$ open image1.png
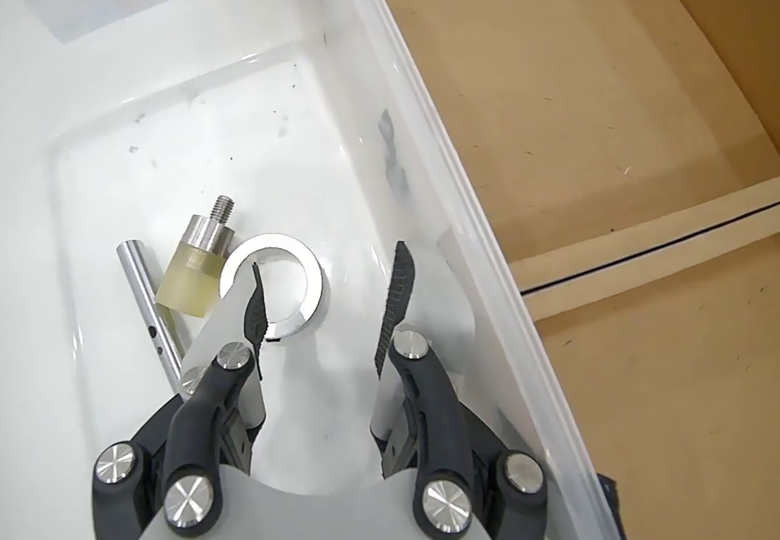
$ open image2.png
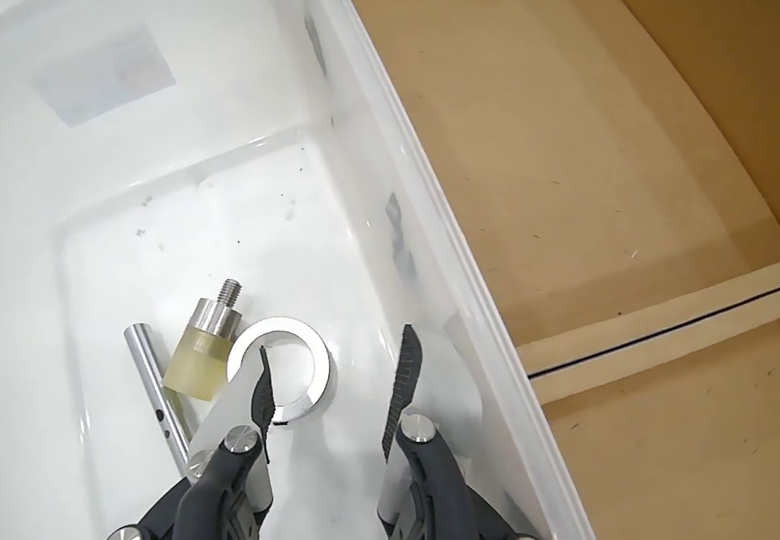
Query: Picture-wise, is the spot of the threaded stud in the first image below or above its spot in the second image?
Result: above
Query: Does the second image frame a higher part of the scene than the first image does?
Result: yes
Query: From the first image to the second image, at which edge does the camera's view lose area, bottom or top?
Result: bottom
